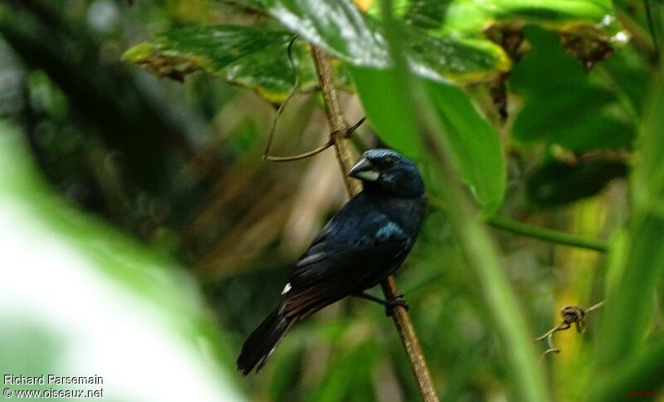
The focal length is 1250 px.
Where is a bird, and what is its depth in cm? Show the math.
Pixel: (349, 250)
Edge pixels: (244, 375), (417, 167)
Span in the image = sqrt((417 - 244)^2 + (375 - 167)^2) = 271 px
True span ≈ 15.0 cm
Depth = focal length * true span / span in the image = 1250 * 15.0 / 271 = 69.2 cm
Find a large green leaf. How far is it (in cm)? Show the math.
Pixel: (454, 123)
Edge pixels: (353, 71), (504, 176)
Span in the image = sqrt((504 - 353)^2 + (176 - 71)^2) = 184 px
True span ≈ 8.0 cm
Depth = focal length * true span / span in the image = 1250 * 8.0 / 184 = 54.3 cm
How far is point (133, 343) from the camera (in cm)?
33.6
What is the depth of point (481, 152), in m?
0.56
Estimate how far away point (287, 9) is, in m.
0.46
